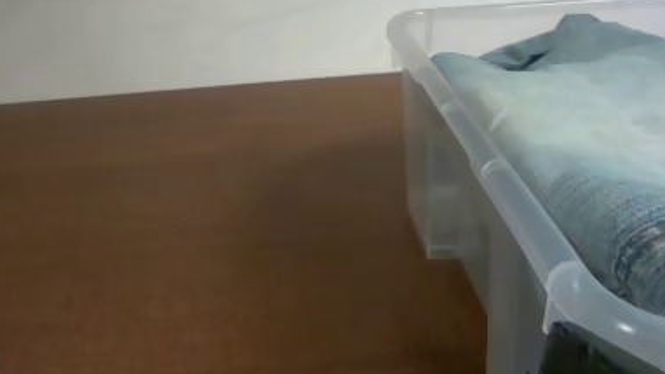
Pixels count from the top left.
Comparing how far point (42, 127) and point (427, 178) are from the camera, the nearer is point (427, 178).
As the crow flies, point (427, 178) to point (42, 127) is 39 centimetres.
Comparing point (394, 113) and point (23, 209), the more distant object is point (394, 113).
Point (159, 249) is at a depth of 38 centimetres.
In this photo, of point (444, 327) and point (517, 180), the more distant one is point (444, 327).
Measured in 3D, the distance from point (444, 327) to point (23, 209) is 32 centimetres.
